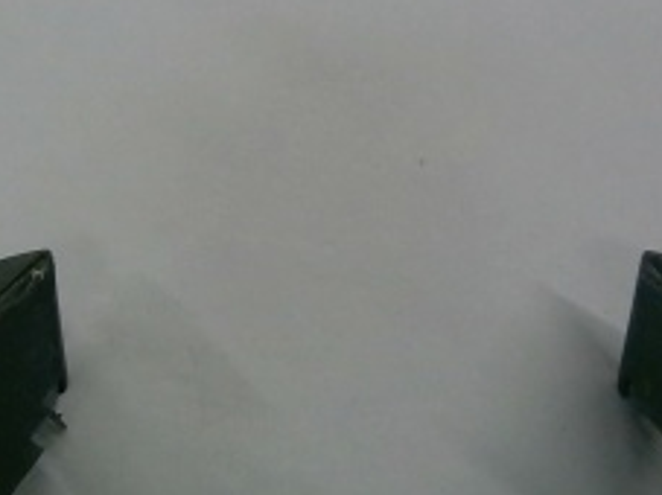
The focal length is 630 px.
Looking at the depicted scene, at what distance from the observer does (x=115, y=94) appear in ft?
0.41

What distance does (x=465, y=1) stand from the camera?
143 millimetres

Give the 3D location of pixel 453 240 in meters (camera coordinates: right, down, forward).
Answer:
(0.022, -0.001, 0.118)

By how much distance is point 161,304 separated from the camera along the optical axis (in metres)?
0.11

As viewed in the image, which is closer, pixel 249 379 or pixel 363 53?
pixel 249 379

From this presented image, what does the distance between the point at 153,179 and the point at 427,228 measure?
0.171ft

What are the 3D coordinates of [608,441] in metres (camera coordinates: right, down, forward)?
(0.044, 0.031, 0.105)

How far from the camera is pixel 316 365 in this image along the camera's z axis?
0.348 ft

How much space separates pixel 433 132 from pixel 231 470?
0.242 feet

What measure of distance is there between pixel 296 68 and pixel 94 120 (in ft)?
0.14

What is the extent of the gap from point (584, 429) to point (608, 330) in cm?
1.8

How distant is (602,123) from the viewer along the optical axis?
0.431 feet

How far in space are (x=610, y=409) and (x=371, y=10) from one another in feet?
0.31

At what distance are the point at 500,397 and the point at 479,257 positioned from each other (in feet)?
0.08

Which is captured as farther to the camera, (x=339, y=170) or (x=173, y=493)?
(x=339, y=170)

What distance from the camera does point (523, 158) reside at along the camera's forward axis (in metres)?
0.13

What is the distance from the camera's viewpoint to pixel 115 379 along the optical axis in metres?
0.10

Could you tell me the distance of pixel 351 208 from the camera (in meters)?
0.12

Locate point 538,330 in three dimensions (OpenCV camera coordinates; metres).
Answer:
(0.035, 0.014, 0.112)

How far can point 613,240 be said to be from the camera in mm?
120

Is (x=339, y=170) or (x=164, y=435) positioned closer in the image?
(x=164, y=435)
